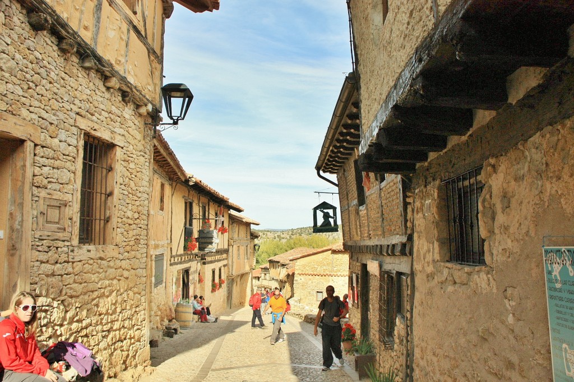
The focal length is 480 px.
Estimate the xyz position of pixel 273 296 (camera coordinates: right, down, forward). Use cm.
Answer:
(-37, 286, 1290)

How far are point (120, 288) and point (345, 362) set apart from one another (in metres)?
5.15

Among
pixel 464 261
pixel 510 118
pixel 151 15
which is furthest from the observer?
pixel 151 15

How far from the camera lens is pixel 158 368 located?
8.71 metres

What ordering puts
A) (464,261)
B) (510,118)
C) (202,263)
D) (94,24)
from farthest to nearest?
(202,263) → (94,24) → (464,261) → (510,118)

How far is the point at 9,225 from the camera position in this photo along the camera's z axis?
517cm

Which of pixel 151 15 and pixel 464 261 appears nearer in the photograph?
pixel 464 261

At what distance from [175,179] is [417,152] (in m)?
10.6

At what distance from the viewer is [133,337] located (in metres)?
7.94

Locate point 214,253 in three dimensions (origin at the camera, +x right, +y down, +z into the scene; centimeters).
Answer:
(-333, 290, 2197)

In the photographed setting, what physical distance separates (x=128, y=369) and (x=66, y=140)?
384 centimetres

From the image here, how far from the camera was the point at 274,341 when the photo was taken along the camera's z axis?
40.8 ft

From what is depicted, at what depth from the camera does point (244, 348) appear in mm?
11594

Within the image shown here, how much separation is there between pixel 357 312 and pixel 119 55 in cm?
822

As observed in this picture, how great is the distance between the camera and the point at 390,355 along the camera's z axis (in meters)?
7.90

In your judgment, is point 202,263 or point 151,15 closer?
point 151,15

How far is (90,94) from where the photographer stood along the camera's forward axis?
6723 millimetres

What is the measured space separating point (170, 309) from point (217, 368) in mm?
5319

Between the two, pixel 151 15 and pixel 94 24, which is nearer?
pixel 94 24

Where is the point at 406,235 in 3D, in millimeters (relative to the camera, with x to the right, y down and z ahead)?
(1700, 637, 6750)

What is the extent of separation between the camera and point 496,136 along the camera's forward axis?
385 centimetres

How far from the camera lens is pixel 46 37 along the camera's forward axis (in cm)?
561

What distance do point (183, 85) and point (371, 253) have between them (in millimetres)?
5230
